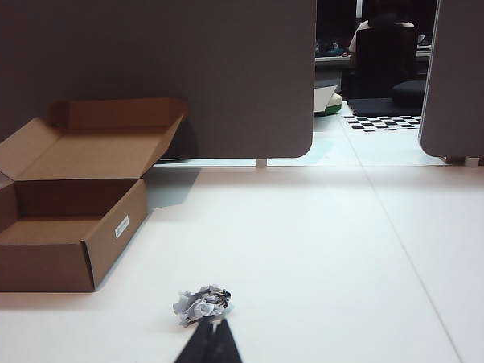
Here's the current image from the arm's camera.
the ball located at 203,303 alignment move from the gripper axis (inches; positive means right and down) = -2, 7
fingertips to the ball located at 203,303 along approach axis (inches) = 7
